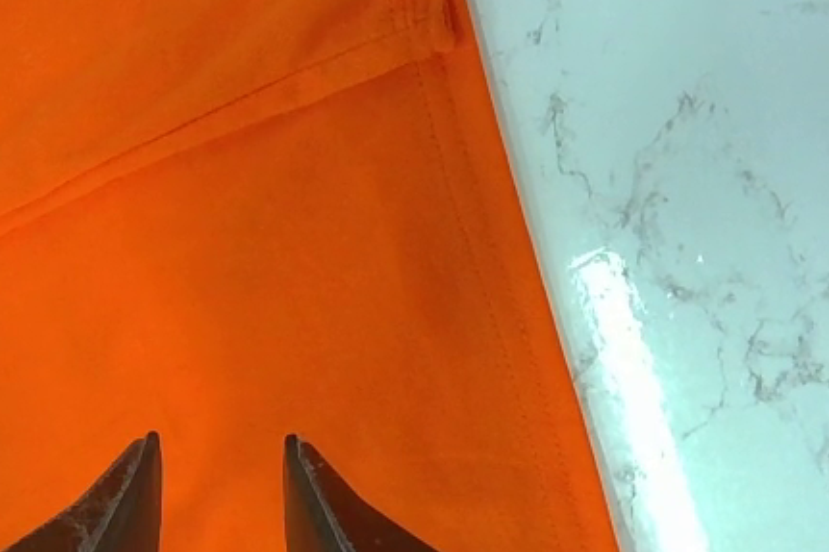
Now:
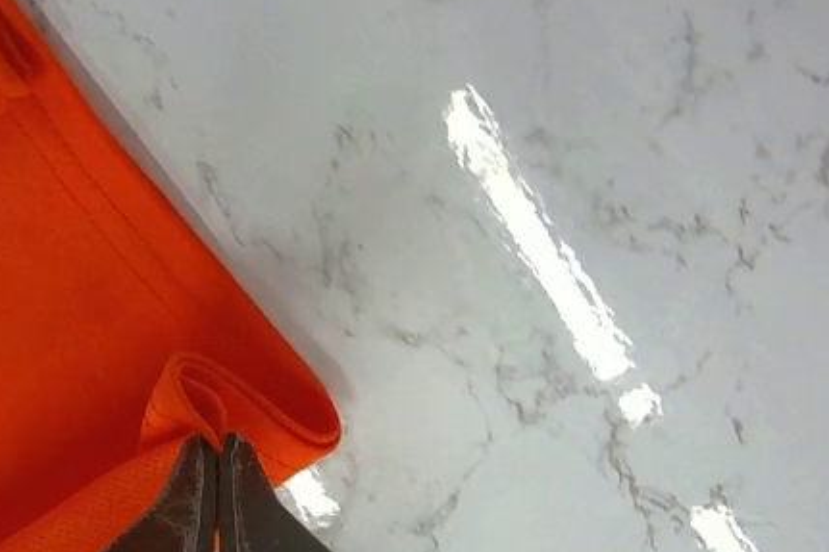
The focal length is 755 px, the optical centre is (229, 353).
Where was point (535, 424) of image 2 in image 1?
[769, 402]
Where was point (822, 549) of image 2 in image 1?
out of view
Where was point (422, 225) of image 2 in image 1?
[727, 194]
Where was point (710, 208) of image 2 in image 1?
out of view
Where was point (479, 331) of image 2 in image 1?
[746, 301]
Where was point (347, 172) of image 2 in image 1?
[677, 133]
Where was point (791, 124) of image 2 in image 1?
out of view
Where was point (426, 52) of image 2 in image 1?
[784, 49]
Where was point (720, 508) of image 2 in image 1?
out of view
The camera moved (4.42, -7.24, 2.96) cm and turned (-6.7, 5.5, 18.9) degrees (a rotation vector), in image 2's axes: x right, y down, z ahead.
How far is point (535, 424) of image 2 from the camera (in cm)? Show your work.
Same point in image 1: (769, 402)
Lens distortion: too large to triangulate
Estimated depth ≈ 18.1 cm
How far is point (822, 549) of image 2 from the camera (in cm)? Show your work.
Same point in image 1: out of view, so can't triangulate
Estimated depth ≈ 18.2 cm
